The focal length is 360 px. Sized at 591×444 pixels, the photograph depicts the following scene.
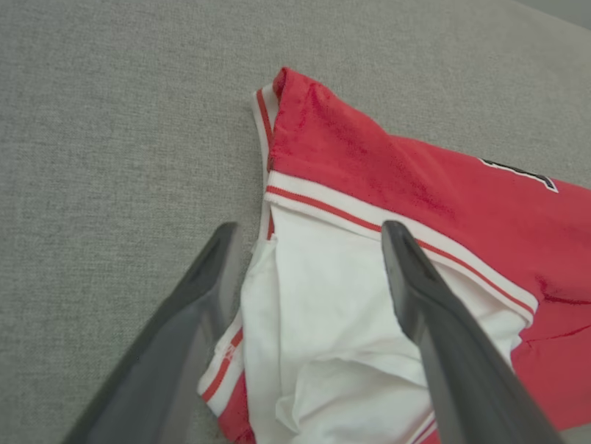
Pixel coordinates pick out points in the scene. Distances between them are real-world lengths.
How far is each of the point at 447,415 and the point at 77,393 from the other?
140mm

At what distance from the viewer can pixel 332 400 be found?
0.501ft

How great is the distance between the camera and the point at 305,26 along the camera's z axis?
247 mm

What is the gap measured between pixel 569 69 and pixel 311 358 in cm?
41.2

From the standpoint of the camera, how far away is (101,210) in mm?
162

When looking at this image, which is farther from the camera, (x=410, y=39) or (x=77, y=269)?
(x=410, y=39)

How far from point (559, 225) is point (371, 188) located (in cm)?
15.1

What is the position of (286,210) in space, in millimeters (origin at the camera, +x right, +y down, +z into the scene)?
(-4, -6, 176)

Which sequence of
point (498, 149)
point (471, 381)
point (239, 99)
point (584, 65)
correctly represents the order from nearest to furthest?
point (471, 381), point (239, 99), point (498, 149), point (584, 65)

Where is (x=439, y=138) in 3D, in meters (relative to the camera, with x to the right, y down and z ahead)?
(0.099, -0.058, 0.244)

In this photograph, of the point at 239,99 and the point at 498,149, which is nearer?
the point at 239,99

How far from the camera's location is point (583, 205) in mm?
258

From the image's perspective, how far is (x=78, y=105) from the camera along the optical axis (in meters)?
0.174

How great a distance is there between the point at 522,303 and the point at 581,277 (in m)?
0.079

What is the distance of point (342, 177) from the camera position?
0.618ft

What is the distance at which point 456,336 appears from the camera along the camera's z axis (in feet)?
0.224

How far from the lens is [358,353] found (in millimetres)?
158

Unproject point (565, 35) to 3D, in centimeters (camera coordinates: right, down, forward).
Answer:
(33.1, -22.8, 41.7)

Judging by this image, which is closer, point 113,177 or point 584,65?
point 113,177

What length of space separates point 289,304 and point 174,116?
0.114m

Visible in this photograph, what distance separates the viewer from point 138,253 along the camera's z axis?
16.1cm

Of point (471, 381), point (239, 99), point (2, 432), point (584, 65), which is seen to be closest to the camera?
point (471, 381)

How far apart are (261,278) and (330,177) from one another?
0.063m
